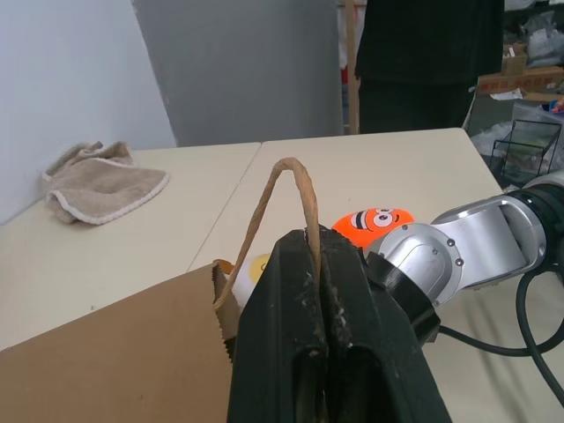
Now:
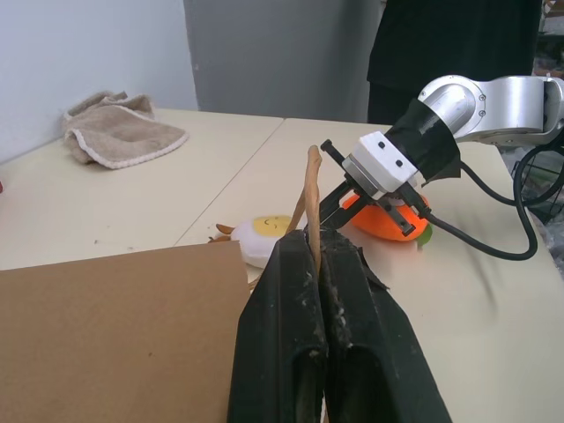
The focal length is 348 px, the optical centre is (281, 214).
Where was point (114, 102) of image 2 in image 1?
[90, 154]
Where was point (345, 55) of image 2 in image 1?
[312, 67]
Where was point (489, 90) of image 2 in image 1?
moved
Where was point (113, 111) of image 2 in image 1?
[91, 164]
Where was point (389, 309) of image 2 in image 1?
on the gripper
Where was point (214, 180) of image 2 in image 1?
[201, 220]
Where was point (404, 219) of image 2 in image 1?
moved
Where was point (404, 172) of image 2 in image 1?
moved
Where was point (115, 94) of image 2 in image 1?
[90, 145]
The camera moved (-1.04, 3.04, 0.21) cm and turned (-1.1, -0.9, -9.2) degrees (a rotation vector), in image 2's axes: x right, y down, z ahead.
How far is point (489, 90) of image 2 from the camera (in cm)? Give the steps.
Same point in image 1: it moved, so can't triangulate
Depth by eye: about 28.0 cm
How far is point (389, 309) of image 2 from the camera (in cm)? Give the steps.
Same point in image 1: it moves with the camera, so can't triangulate
Depth by eye: about 6.5 cm
